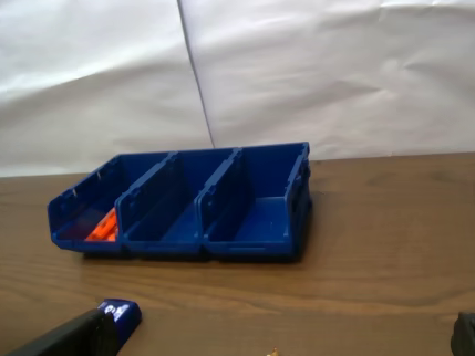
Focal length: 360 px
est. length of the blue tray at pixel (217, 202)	31.6 centimetres.
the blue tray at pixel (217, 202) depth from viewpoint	41.5 centimetres.
